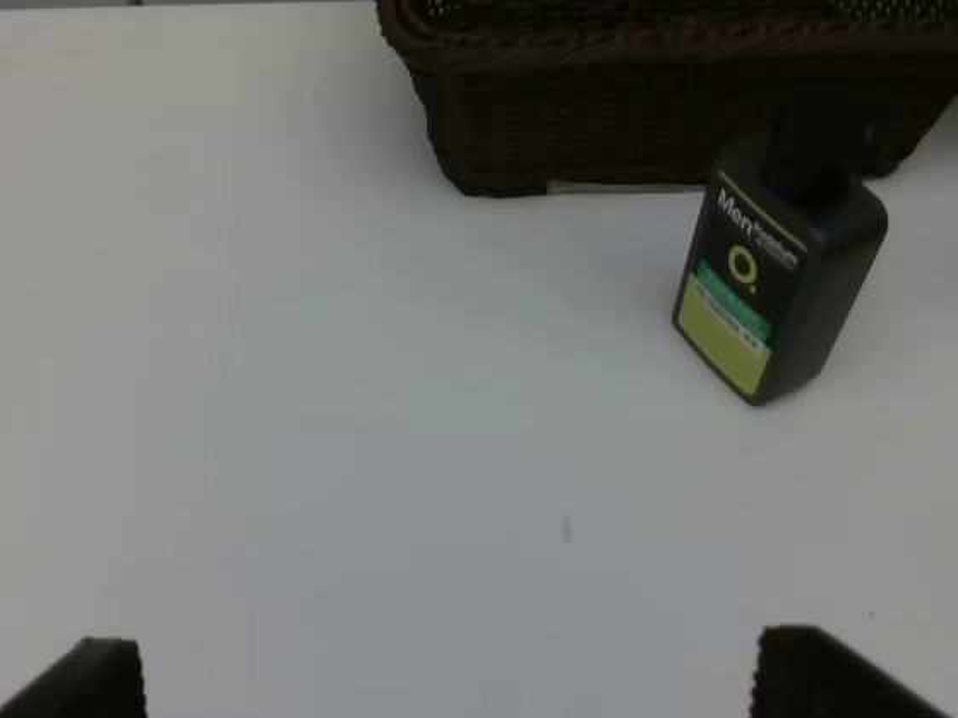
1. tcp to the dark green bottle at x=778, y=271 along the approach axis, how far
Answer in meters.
0.267 meters
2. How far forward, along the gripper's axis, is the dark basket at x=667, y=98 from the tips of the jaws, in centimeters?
38.0 centimeters
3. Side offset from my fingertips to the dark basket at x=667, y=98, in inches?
4.3 inches to the right
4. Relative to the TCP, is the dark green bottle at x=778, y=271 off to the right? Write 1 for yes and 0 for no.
1
